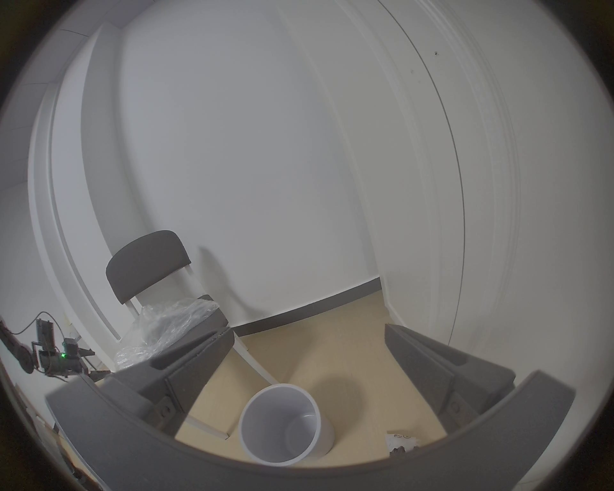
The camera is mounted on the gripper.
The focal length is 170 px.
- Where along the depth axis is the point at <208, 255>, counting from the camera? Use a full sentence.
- The camera is separated from the point at <208, 255> by 0.782m.
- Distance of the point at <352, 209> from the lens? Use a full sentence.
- The estimated depth of the point at <352, 209> from the camera is 0.760m.
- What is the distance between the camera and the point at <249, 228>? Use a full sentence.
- From where the picture was taken, the point at <249, 228> is about 0.757m away.
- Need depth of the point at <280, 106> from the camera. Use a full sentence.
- Seen from the camera, the point at <280, 106> lies at a depth of 0.585m.
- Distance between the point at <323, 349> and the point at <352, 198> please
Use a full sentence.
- The segment joining the point at <323, 349> and the point at <352, 198> has a length of 0.721m.
